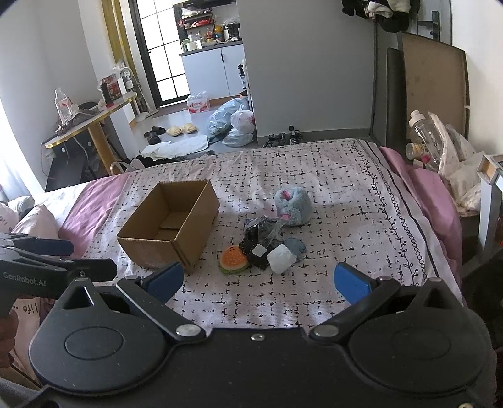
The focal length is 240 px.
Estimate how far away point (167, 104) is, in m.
3.07
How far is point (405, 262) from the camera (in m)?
0.38
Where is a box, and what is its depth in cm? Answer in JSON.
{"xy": [170, 227], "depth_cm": 55.2}
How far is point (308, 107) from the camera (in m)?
1.56
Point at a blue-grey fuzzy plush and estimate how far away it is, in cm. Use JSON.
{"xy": [294, 207], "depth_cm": 48.5}
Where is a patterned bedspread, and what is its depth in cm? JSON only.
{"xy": [367, 222], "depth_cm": 48.2}
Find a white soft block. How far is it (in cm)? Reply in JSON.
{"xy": [282, 258], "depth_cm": 40.2}
